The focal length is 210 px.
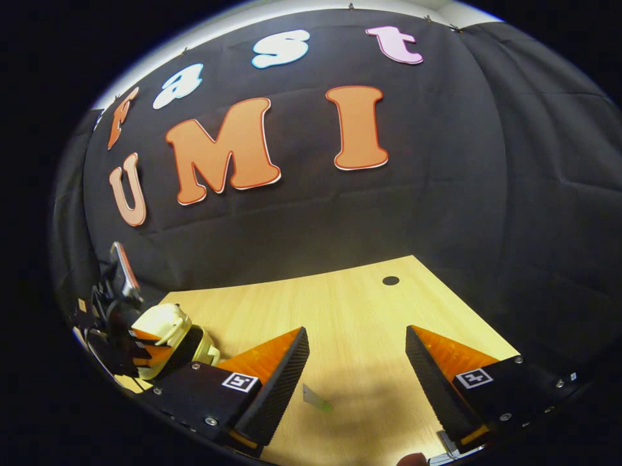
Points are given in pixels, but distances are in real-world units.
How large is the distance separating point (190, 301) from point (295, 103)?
2.826ft

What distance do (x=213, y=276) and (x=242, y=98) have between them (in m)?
0.70

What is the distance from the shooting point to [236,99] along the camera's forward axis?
471mm

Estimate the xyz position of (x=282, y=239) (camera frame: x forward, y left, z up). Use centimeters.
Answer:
(67.6, 9.4, -2.2)

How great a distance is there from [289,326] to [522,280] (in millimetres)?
809

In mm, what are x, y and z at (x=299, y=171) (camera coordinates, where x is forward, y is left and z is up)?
(581, 40, 201)

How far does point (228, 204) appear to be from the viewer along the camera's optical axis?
0.62 metres

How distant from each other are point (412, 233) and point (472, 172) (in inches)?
14.02

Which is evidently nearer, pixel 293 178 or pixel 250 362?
pixel 250 362

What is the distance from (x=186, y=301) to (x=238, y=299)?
275 millimetres

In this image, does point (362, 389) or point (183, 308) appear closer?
point (362, 389)

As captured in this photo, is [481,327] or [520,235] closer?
[481,327]

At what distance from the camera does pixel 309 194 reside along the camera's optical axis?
61.3 cm

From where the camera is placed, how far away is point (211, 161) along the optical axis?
1.801 feet

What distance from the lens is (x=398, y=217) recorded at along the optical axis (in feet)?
2.15

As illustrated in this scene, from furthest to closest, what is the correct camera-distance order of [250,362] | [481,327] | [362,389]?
[481,327] → [362,389] → [250,362]

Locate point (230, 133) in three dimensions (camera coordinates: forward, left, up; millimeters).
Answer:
(515, 250, 325)

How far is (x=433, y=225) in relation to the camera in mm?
668

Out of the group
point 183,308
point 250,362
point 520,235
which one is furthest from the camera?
point 183,308

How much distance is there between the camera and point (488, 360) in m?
0.06

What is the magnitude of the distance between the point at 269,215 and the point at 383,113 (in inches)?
19.51

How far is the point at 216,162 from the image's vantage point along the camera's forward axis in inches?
21.71

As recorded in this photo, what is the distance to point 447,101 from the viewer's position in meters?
0.46
